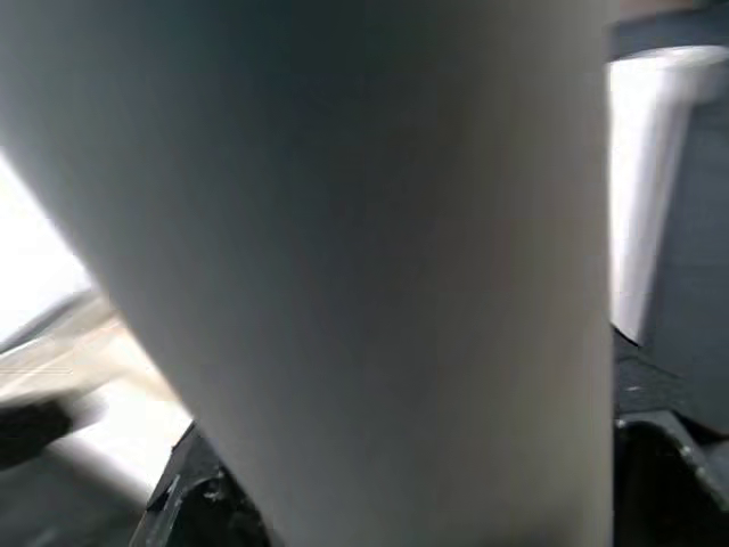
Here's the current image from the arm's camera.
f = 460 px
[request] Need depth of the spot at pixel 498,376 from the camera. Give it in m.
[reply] Around 0.063 m.
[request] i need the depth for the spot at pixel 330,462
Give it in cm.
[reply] Depth: 6.3 cm.
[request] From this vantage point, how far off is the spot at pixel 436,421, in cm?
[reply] It's 6.3 cm away.
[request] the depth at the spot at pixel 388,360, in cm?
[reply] Estimated at 5.6 cm.
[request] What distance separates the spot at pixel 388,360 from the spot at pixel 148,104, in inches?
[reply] It comes to 1.5 in.
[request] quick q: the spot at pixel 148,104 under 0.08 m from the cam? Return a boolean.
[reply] True
